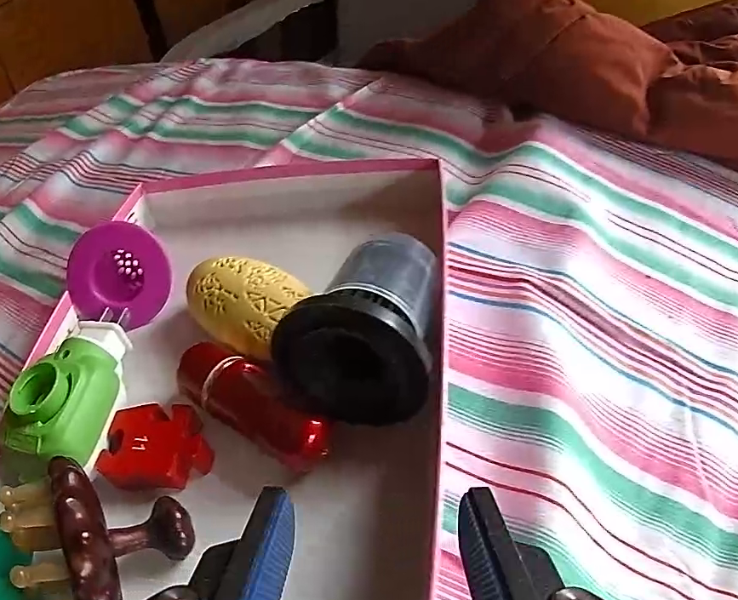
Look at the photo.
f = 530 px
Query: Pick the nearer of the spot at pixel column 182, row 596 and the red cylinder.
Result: Of the spot at pixel column 182, row 596 and the red cylinder, the shallower in depth is the spot at pixel column 182, row 596.
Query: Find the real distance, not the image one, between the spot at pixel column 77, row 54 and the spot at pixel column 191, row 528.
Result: The Euclidean distance from the spot at pixel column 77, row 54 to the spot at pixel column 191, row 528 measures 1149 millimetres.
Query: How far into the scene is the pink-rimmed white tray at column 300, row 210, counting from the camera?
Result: Relative to the camera, the pink-rimmed white tray at column 300, row 210 sits at a depth of 297 millimetres.
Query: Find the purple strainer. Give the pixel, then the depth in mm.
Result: column 121, row 275, 250 millimetres
